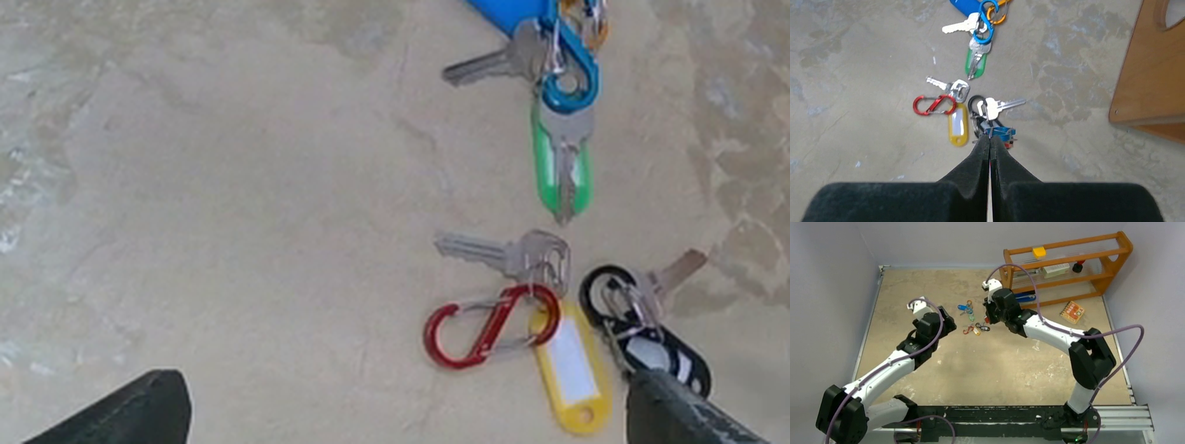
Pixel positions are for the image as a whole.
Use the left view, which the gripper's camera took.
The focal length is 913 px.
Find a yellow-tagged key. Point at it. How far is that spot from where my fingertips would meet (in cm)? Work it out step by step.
Where the fingertips would meet: pixel (405, 392), depth ≈ 14.8 cm
Yellow-tagged key: pixel (569, 372), depth ≈ 32.6 cm
Ahead = object depth − fingertip depth = 32.6 − 14.8 = 17.8 cm
Right of the fingertips ≈ 4.9 cm
Down from the fingertips ≈ 2.3 cm
Straight-line distance = √(ahead² + right² + down²) = √(17.8² + 4.9² + 2.3²) = 18.6 cm
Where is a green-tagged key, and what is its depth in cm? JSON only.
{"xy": [557, 162], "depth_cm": 34.0}
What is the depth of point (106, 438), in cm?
11.1
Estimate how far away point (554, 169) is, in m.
0.340
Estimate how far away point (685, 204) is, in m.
0.367
